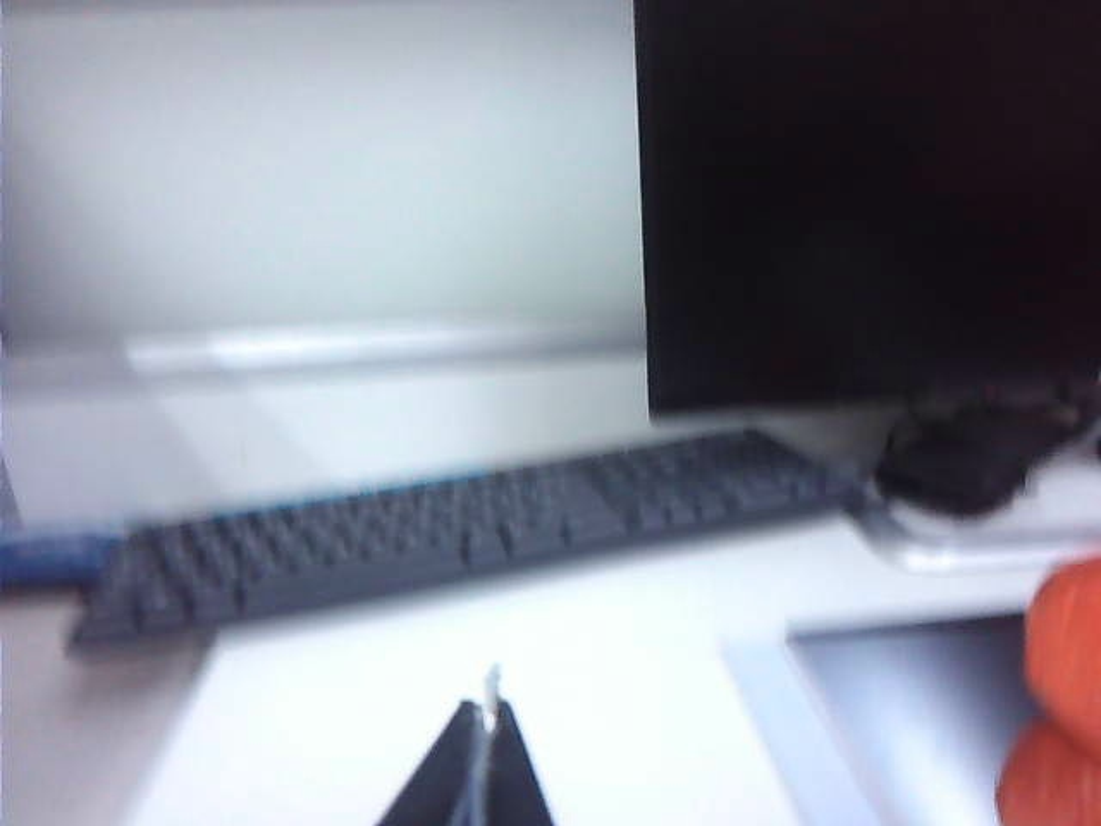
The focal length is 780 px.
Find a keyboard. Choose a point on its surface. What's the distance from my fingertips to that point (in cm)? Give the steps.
Where the fingertips would meet: pixel (488, 728), depth: about 9.5 cm
Keyboard: pixel (193, 575), depth: about 42.9 cm
Ahead = object depth - fingertip depth = 42.9 - 9.5 = 33.4 cm
Right of the fingertips: about -19.4 cm
Down from the fingertips: about 5.0 cm
Distance = sqrt(ahead^2 + right^2 + down^2) = sqrt(33.4^2 + (-19.4)^2 + 5.0^2) = 38.9 cm
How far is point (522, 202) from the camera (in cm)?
61.5
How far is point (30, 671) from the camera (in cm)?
39.0
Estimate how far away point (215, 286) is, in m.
0.594
